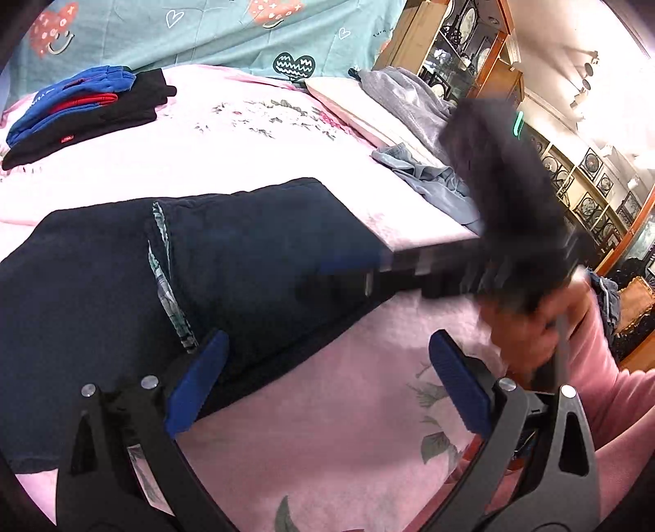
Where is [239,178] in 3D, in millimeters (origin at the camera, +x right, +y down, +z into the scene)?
(-97, -92, 259)

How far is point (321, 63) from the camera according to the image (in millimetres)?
654

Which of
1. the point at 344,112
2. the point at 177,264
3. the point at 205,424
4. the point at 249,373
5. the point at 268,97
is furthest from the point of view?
the point at 344,112

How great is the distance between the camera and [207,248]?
0.527 feet

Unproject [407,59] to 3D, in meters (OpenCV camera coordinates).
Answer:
(0.353, -0.881, 0.803)

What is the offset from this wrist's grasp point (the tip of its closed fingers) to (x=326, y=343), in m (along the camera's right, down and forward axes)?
(0.000, 0.016, 0.018)

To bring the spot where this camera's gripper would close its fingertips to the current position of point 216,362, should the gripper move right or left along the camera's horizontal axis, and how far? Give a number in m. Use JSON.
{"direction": "left", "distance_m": 0.048}

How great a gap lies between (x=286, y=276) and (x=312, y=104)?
1.951 ft

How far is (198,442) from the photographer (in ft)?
0.272

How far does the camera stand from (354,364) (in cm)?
14.4

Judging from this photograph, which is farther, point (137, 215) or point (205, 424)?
point (137, 215)

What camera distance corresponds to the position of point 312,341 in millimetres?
145

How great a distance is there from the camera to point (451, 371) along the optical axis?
0.086 meters

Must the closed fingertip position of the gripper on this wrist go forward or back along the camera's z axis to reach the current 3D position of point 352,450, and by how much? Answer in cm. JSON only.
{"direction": "back", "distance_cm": 2.8}

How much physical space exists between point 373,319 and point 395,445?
0.297ft

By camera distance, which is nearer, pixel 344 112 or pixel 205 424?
pixel 205 424

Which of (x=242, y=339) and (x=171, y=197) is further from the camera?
(x=171, y=197)

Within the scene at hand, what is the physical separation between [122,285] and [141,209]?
7.2 cm

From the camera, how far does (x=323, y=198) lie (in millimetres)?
243

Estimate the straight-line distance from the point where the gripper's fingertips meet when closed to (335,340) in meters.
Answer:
0.028

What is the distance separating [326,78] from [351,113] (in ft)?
0.566

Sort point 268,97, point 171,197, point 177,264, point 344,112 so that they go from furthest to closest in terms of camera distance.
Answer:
point 344,112 → point 268,97 → point 171,197 → point 177,264

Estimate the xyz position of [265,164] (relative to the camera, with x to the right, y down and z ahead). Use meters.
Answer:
(-0.078, -0.123, 0.299)

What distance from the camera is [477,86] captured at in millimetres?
1390

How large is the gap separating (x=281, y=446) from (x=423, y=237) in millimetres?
282

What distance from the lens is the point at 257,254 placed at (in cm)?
17.4

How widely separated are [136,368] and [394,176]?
1.570 ft
